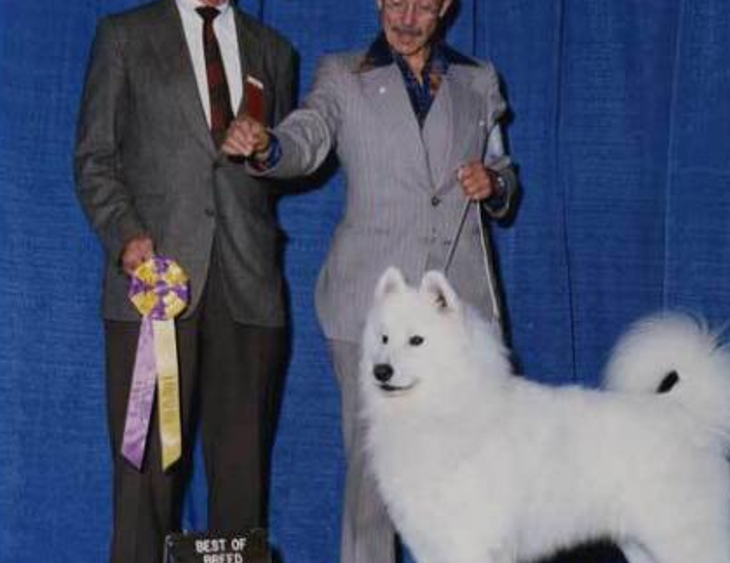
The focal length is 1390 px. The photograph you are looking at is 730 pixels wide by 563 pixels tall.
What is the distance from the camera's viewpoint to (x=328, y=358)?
509 cm

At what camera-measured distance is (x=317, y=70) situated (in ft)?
14.6

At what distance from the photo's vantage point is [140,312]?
4.26 meters

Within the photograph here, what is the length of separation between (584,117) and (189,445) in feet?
6.26

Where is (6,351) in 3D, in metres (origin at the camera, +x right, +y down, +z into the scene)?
(-1.25, 0.24, 4.89)

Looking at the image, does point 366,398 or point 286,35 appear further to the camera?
point 286,35

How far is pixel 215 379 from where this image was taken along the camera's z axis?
4453 mm

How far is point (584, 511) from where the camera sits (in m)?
4.09

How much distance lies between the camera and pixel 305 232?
201 inches

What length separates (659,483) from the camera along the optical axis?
4.02 meters

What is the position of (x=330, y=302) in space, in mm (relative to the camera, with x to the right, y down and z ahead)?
(-109, 66, 4376)

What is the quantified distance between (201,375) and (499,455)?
106cm

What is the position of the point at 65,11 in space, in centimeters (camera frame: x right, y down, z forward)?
(-104, -94, 490)

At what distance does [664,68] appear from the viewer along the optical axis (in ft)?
17.1

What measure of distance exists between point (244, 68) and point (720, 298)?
6.62 feet

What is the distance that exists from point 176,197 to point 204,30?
1.79 ft

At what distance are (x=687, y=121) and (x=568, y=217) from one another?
22.6 inches

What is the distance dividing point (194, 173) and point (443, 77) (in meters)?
0.84

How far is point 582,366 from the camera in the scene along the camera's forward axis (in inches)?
205

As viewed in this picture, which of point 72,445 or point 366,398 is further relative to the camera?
point 72,445
